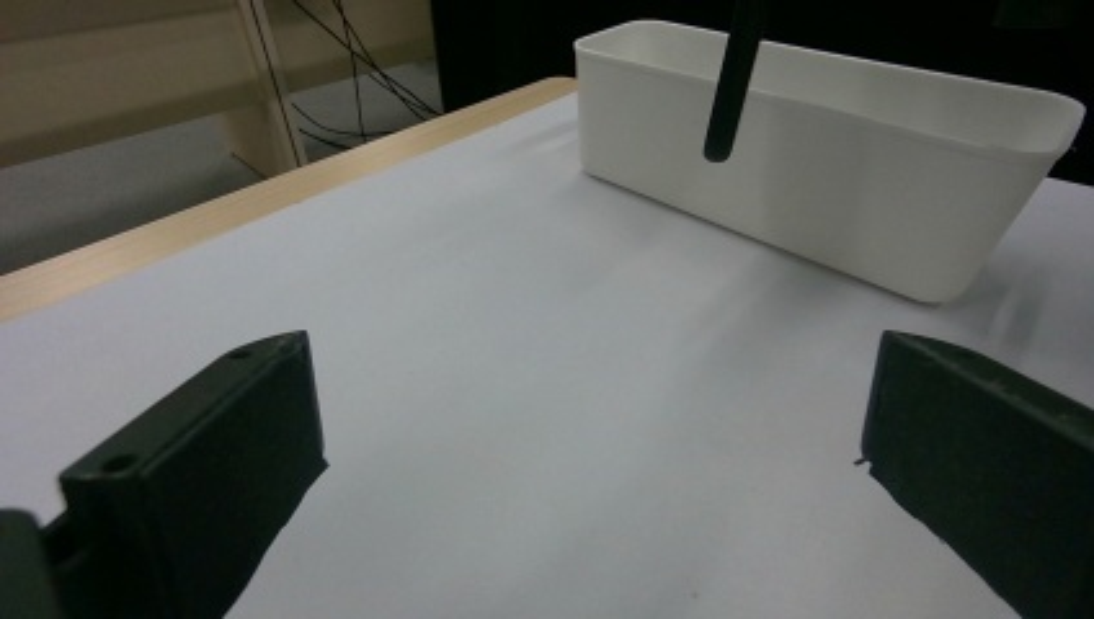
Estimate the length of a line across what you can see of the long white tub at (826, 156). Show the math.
Actual size ≈ 26.0 cm
Opposite edges: (576, 67), (1022, 208)
Apparent size = sqrt((1022 - 576)^2 + (208 - 67)^2) = 468 px
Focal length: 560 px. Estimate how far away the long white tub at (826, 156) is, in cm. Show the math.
Depth = focal length * actual size / apparent size = 560 * 26.0 / 468 = 31.1 cm
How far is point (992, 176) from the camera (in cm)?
25.9
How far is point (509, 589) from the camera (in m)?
0.194
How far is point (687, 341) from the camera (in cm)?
29.3
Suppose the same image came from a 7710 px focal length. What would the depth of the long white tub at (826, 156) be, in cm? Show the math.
Depth = focal length * actual size / apparent size = 7710 * 26.0 / 468 = 428.3 cm
